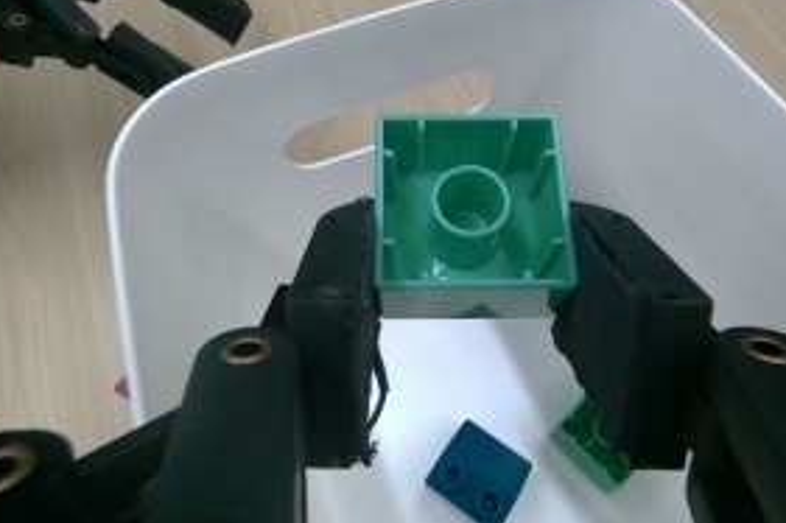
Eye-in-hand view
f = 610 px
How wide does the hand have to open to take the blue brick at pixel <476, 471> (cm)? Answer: 3.2 cm
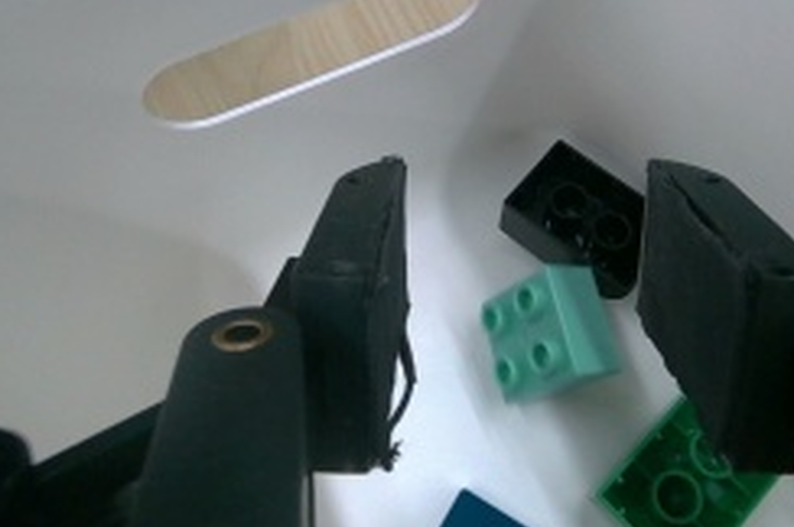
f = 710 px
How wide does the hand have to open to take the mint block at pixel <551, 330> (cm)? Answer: 3.6 cm
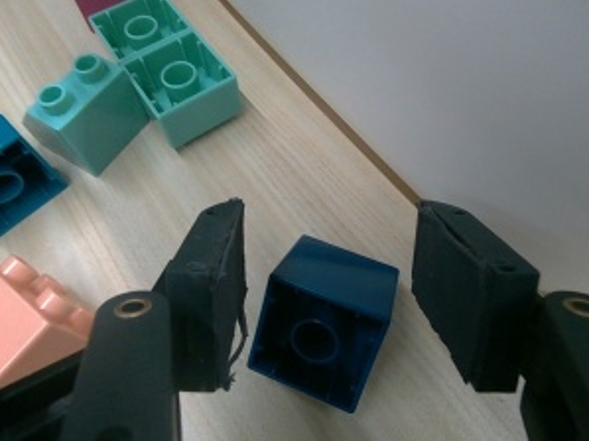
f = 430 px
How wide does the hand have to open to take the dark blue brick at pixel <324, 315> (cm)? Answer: 3.1 cm
